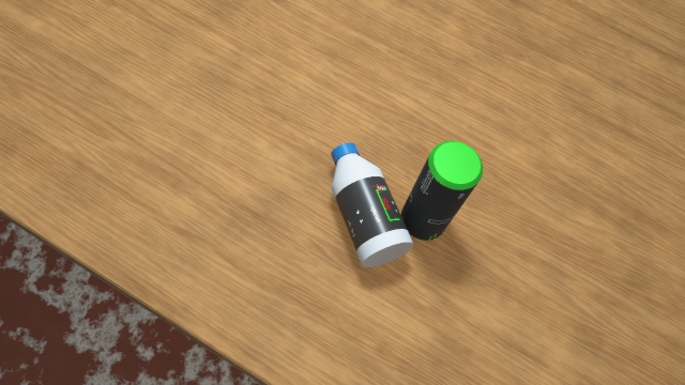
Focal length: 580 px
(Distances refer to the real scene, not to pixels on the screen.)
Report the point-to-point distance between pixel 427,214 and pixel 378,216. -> About 5.0 cm.
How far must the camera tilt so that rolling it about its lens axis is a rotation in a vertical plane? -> About 63°.
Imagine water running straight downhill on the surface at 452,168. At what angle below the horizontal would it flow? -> About 0°.
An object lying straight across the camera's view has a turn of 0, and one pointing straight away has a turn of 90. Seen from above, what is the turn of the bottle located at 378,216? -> About 69°.
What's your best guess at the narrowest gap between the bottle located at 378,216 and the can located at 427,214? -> About 0.8 cm.
